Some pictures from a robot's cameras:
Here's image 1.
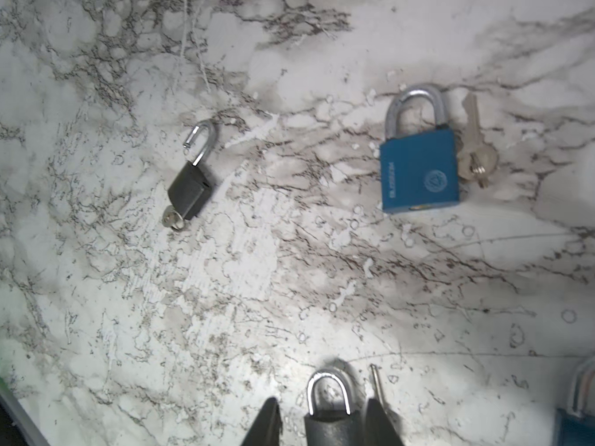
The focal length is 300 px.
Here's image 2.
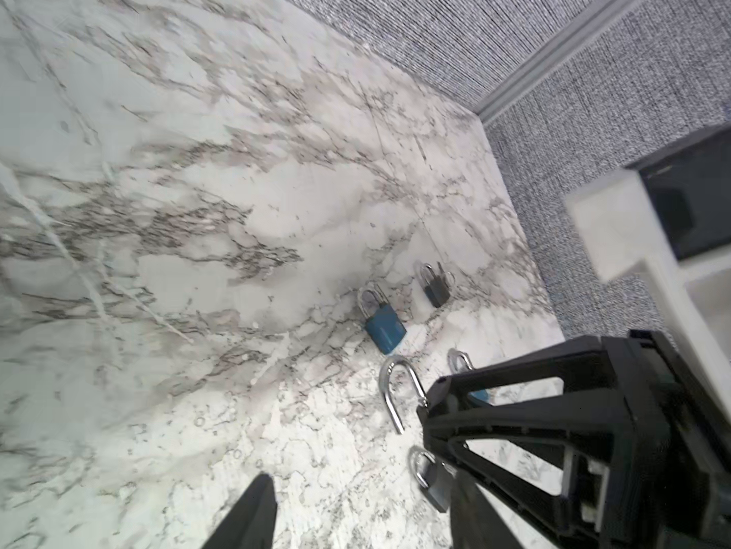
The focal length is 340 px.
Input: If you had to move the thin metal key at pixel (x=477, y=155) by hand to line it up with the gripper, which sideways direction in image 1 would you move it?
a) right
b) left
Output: b) left
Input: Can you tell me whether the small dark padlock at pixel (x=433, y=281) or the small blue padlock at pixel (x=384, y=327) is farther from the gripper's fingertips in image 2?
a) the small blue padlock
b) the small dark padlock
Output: b) the small dark padlock
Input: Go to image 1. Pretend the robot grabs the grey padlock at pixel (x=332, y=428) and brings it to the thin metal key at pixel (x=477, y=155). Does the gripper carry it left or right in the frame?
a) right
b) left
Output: a) right
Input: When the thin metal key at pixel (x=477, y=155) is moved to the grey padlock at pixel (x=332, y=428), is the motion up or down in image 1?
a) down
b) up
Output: a) down
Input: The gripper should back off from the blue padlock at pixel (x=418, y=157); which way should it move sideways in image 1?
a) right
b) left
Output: b) left
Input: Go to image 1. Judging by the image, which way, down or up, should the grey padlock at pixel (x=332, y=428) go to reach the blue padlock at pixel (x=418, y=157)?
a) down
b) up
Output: b) up
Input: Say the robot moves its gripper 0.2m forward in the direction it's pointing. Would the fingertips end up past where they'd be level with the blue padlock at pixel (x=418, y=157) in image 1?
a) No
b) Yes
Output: b) Yes
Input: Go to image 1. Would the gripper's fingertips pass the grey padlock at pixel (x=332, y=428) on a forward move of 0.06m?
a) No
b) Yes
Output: b) Yes
